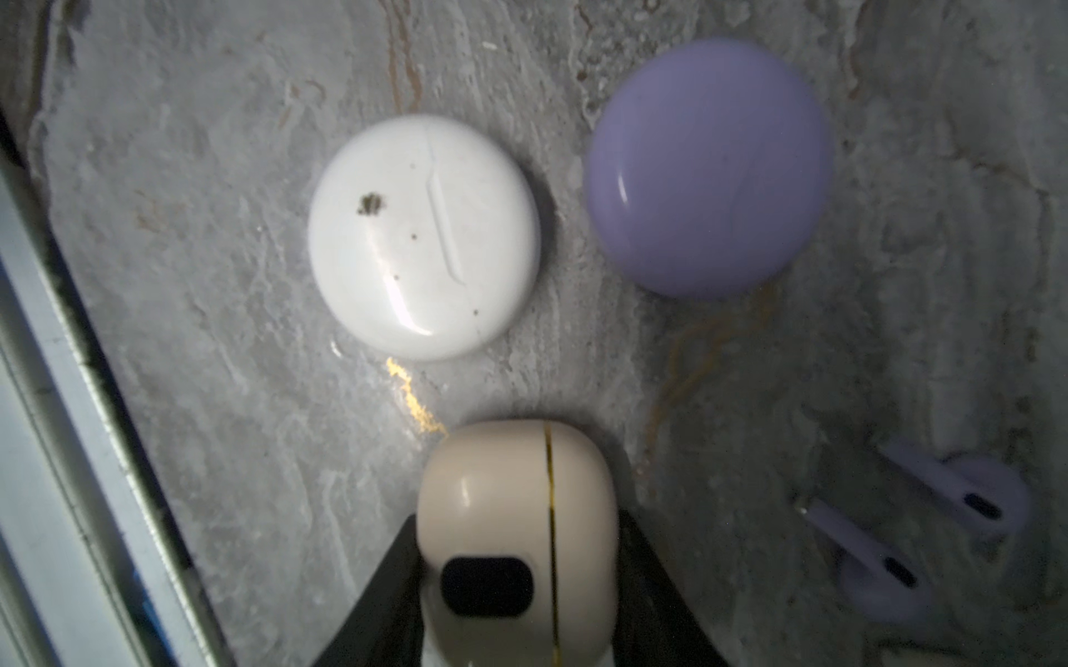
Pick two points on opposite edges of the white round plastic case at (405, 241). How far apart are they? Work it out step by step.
True span: about 4.7 cm
Opposite edges: (310, 261), (536, 214)
Span in pixels = sqrt((536 - 310)^2 + (261 - 214)^2) = 231 px
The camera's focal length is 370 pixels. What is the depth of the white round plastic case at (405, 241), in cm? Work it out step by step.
Distance = focal length * true span / span in pixels = 370 * 4.7 / 231 = 7.5 cm
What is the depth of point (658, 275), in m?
0.08
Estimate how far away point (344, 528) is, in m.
0.10
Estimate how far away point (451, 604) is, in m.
0.07
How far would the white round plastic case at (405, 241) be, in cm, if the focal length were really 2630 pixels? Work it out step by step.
Distance = focal length * true span / span in pixels = 2630 * 4.7 / 231 = 53.5 cm
